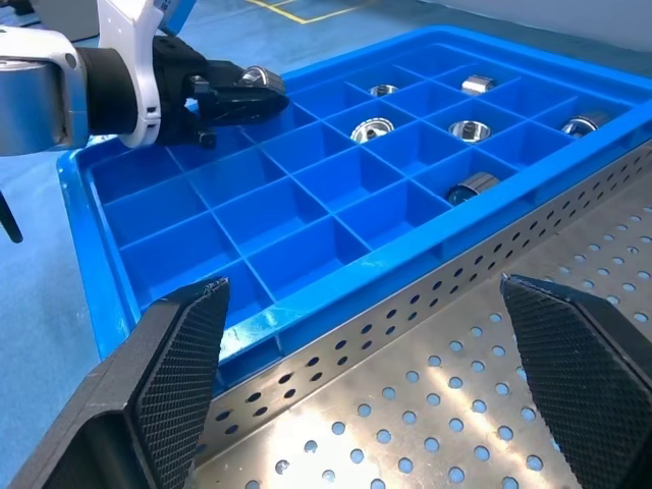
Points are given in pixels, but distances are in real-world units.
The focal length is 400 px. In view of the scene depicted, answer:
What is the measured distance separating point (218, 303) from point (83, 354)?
0.194 meters

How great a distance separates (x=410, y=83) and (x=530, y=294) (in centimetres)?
34.3

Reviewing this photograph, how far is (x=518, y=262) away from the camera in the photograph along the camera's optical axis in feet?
0.838

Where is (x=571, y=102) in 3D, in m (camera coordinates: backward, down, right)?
(-0.302, -0.107, 0.189)

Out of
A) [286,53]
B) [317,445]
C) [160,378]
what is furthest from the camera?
[286,53]

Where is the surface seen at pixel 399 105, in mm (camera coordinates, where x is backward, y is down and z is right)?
(-353, -122, 69)

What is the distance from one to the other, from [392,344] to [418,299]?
0.031m

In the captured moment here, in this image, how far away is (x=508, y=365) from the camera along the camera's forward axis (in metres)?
0.208

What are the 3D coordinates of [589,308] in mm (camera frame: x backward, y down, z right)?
(-75, 12, 51)

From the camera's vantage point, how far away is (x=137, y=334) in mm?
71

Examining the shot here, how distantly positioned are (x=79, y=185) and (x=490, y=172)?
0.881 ft

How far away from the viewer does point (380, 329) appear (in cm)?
20.8

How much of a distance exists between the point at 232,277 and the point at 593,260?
0.226m

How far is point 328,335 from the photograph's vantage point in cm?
18.4

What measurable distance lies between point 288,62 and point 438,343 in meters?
0.515

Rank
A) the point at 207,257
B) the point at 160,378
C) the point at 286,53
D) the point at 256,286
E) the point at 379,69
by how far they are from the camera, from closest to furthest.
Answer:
the point at 160,378, the point at 256,286, the point at 207,257, the point at 379,69, the point at 286,53

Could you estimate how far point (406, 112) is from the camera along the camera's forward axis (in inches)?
12.83

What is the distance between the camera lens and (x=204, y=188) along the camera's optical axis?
290mm

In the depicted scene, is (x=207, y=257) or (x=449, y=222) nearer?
(x=449, y=222)

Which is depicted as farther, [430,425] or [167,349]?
[430,425]

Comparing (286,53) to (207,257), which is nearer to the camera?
(207,257)

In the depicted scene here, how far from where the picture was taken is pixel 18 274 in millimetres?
295

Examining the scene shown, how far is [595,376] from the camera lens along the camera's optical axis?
0.070 metres
